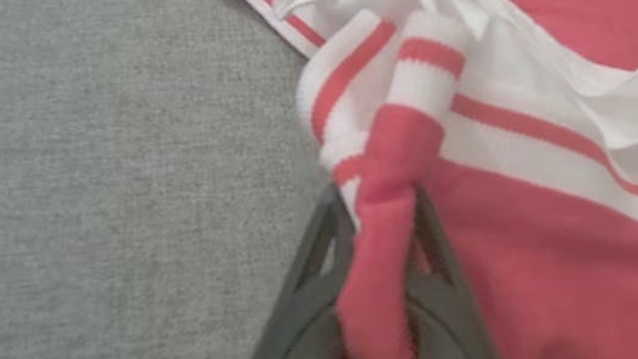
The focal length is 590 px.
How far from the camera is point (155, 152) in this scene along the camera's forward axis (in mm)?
142

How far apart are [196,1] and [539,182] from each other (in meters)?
0.118

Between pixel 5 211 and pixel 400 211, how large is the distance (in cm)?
9.0

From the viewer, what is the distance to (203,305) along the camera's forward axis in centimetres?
12.0

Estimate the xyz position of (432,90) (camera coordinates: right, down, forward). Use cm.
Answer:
(1.7, -1.3, 8.4)

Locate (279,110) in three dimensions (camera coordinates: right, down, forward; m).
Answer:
(-0.010, -0.018, 0.153)

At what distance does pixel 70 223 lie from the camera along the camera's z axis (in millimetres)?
129

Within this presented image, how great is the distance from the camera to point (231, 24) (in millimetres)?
173

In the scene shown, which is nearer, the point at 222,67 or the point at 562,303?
the point at 562,303

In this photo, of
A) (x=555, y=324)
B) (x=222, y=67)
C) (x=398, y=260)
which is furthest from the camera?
(x=222, y=67)

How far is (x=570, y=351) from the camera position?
103 mm

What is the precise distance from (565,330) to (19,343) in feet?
0.326

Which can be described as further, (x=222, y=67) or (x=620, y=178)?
(x=222, y=67)

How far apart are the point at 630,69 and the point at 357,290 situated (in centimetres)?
12.6

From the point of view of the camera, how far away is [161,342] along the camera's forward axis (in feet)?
0.380

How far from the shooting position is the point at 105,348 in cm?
11.4

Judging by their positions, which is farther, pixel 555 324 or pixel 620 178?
pixel 620 178

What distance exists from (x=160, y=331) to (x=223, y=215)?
2.8 cm

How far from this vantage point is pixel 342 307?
7.7 cm

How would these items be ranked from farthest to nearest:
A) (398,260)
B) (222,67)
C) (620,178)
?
1. (222,67)
2. (620,178)
3. (398,260)

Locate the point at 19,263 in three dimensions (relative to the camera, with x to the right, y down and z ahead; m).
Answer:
(-0.059, 0.017, 0.123)

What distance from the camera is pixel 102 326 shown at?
0.383 feet

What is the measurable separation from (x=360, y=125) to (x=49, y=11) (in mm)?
117
